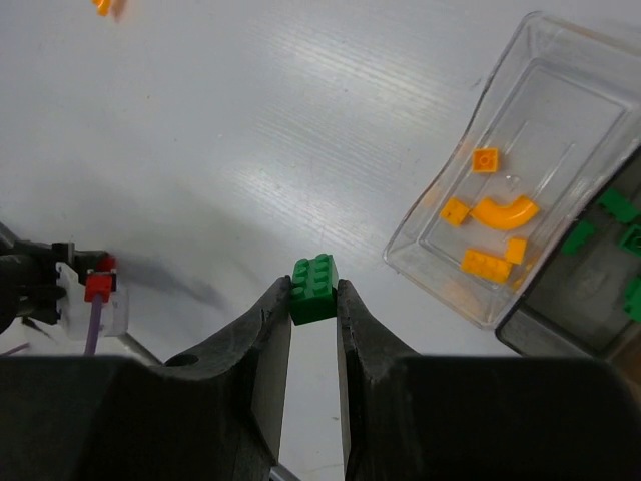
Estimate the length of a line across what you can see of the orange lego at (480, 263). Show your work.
Actual size ≈ 3.2 cm
Opposite edges: (464, 258), (509, 274)
Apparent size = sqrt((509 - 464)^2 + (274 - 258)^2) = 48 px
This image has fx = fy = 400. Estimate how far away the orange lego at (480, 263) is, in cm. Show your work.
Depth = focal length * actual size / apparent size = 400 * 3.2 / 48 = 26.7 cm
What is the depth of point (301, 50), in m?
0.328
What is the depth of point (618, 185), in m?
0.244
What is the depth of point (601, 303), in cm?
25.7
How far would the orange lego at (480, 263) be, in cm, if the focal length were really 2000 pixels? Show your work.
Depth = focal length * actual size / apparent size = 2000 * 3.2 / 48 = 133.3 cm
